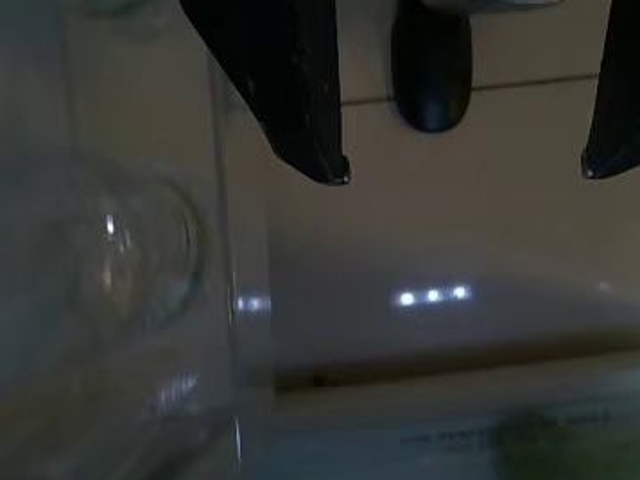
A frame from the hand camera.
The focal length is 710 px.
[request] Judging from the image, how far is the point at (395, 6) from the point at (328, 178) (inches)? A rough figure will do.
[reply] 23 inches.
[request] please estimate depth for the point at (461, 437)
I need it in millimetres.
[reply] 557 millimetres.
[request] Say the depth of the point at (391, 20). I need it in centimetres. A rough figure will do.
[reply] 65 centimetres.
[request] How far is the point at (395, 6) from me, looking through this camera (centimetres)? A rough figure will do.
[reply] 65 centimetres.
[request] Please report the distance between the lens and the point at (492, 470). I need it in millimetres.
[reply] 491 millimetres.
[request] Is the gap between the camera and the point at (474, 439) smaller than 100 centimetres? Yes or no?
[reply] Yes.
